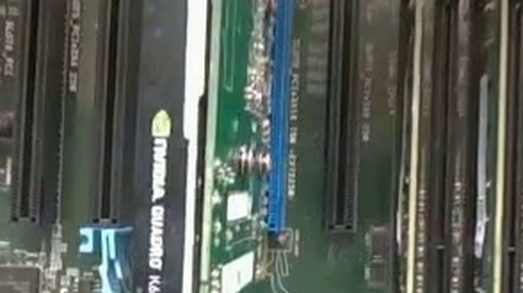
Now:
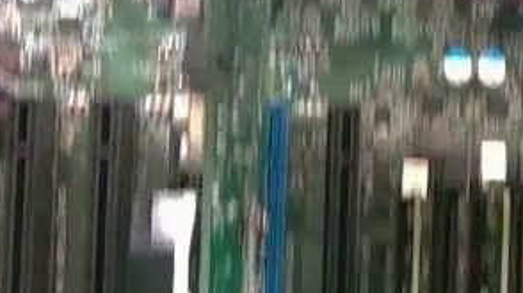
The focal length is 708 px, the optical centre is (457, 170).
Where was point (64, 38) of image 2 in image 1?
out of view
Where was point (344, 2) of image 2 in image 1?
out of view
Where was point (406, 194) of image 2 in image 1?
out of view
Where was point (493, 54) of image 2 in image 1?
out of view
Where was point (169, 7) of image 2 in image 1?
out of view
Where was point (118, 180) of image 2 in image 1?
out of view
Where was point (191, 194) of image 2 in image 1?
out of view
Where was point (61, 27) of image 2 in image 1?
out of view
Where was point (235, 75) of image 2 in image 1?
out of view
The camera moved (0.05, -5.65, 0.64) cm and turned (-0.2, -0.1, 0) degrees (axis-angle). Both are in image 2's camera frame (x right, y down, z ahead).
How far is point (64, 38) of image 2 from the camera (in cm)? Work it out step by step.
In image 1: out of view, so can't triangulate
Depth: about 18.8 cm
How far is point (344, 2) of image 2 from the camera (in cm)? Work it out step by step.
In image 1: out of view, so can't triangulate
Depth: about 19.8 cm
